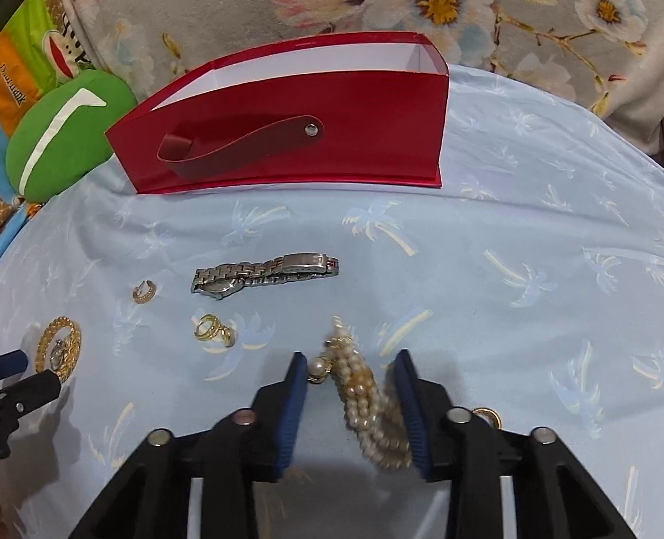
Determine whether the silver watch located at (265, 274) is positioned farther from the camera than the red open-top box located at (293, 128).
no

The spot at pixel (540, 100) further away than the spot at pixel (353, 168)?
yes

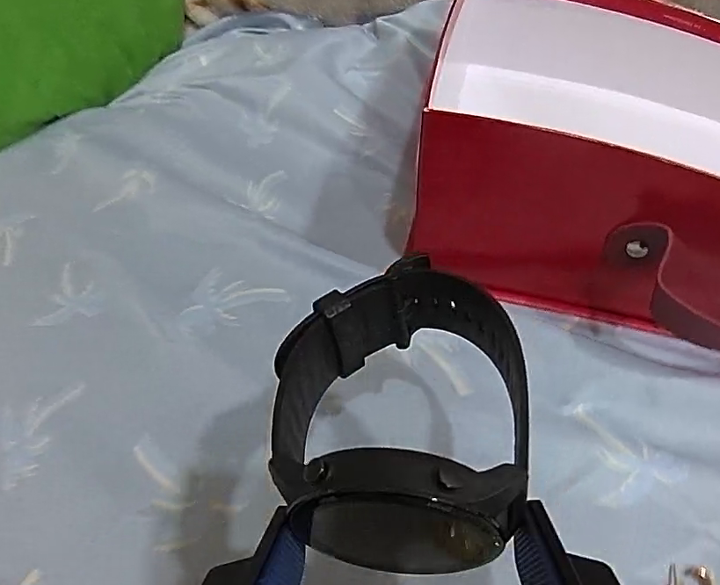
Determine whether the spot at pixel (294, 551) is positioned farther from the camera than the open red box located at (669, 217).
no

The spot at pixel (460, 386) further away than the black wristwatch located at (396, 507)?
yes

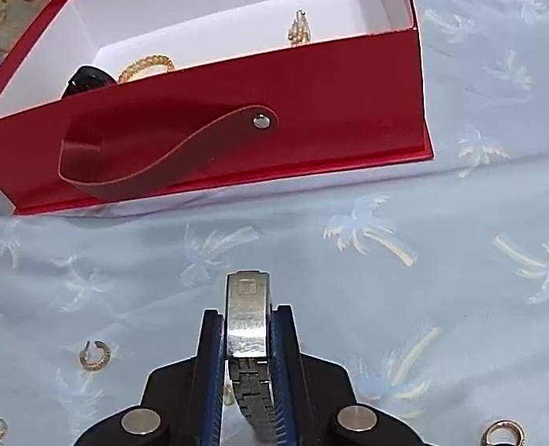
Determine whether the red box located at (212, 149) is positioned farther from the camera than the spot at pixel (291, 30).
no

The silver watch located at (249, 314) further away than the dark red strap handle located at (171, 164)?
no

